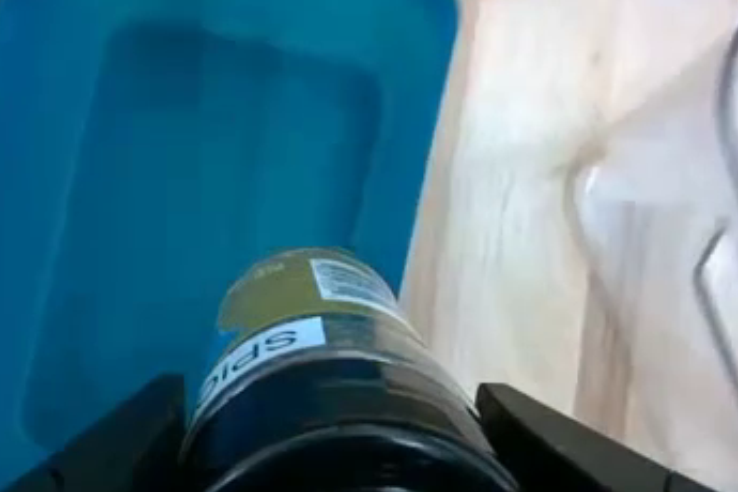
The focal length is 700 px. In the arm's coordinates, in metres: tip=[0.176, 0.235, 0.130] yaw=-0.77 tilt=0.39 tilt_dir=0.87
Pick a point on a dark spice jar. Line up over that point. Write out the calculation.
Dark spice jar: at (313, 351)
Where the gripper would land: (337, 409)
Offset right in the picture ≈ -0.004 m
Offset up in the picture ≈ 0.010 m
Picture right, in the arm's axes = (cos(yaw), sin(yaw)) = (cos(-0.77), sin(-0.77)) = (0.718, -0.696)
Picture up, in the arm's axes = (-sin(yaw), cos(yaw)) = (0.696, 0.718)
Move = offset right · picture right + offset up · picture up = -0.004 · (0.718, -0.696) + 0.010 · (0.696, 0.718) = (0.004, 0.010) m
Target = tip + move = (0.176, 0.235) + (0.004, 0.010) = (0.180, 0.245) m
Distance to move = √(0.004² + 0.010²) = 0.011 m
Already lined up (within 0.02 m)? 0.011 < 0.02, so yes
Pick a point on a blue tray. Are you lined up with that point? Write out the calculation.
Blue tray: at (163, 159)
Where the gripper would land: (337, 409)
Offset right in the picture ≈ -0.053 m
Offset up in the picture ≈ 0.071 m
Picture right, in the arm's axes = (cos(yaw), sin(yaw)) = (cos(-0.77), sin(-0.77)) = (0.718, -0.696)
Picture up, in the arm's axes = (-sin(yaw), cos(yaw)) = (0.696, 0.718)
Move = offset right · picture right + offset up · picture up = -0.053 · (0.718, -0.696) + 0.071 · (0.696, 0.718) = (0.011, 0.088) m
Target = tip + move = (0.176, 0.235) + (0.011, 0.088) = (0.187, 0.323) m
Distance to move = √(0.011² + 0.088²) = 0.089 m
Lined up (within 0.02 m)? 0.089 ≥ 0.02, so no
